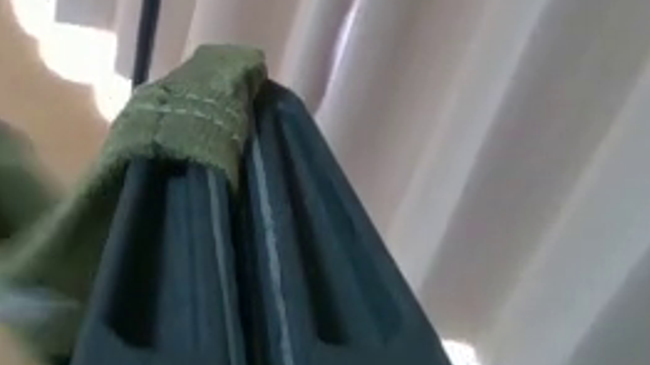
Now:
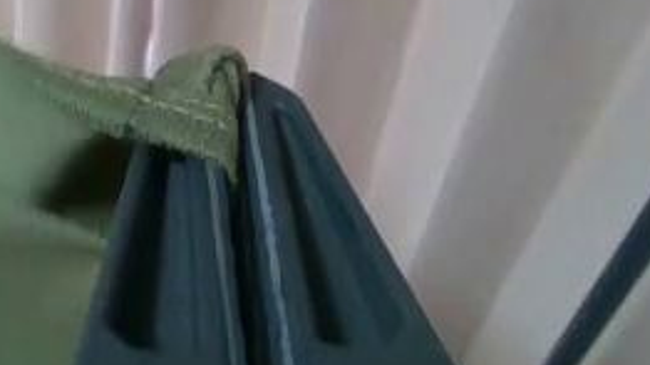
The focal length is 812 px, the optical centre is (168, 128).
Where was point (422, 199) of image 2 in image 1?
[634, 238]
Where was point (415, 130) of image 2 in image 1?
[640, 161]
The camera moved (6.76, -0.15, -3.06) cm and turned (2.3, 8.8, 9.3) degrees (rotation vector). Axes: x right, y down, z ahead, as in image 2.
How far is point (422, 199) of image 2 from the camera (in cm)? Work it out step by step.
In image 1: (634, 238)
Lens distortion: small
Corrected for the turn = (634, 238) rotated by (-2.3, -8.8, -9.3) degrees = (496, 200)
Shift in x = 496 - 422 = 74 px
Pixels from centre = 496 - 168 = 328 px
Depth = (focal length · move right - pixels from centre · move ahead) / shift = (812 · 6.76 - 328 · (-3.06)) / 74 = (5489.12 - (-1003.68)) / 74 = 6492.8 / 74 = 87.7 cm
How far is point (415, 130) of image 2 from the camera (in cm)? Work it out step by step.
In image 1: (640, 161)
Lens distortion: small
Corrected for the turn = (640, 161) rotated by (-2.3, -8.8, -9.3) degrees = (488, 128)
Shift in x = 488 - 415 = 73 px
Pixels from centre = 488 - 168 = 320 px
Depth = (focal length · move right - pixels from centre · move ahead) / shift = (812 · 6.76 - 320 · (-3.06)) / 73 = (5489.12 - (-979.2)) / 73 = 6468.32 / 73 = 88.6 cm
